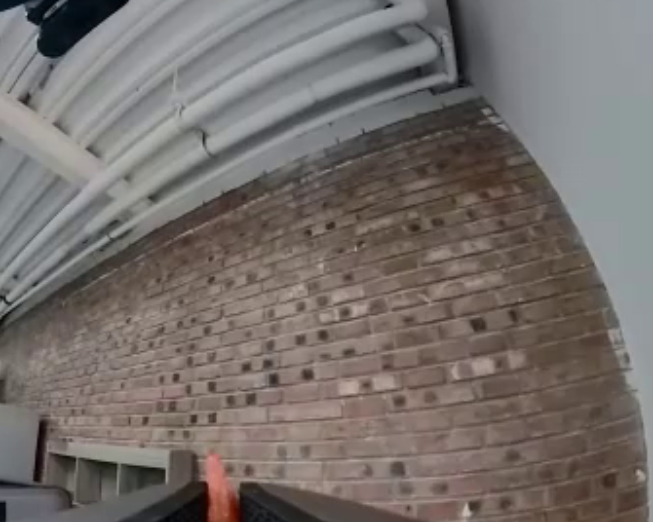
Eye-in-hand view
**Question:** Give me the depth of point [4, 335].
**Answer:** It's 171.3 centimetres away.

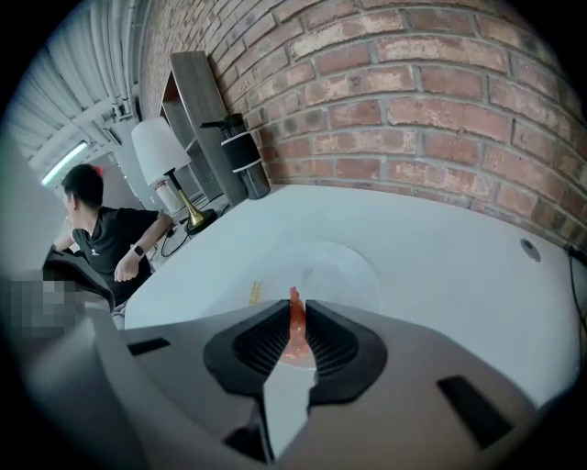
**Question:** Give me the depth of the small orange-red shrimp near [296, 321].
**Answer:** It's 10.3 centimetres away.

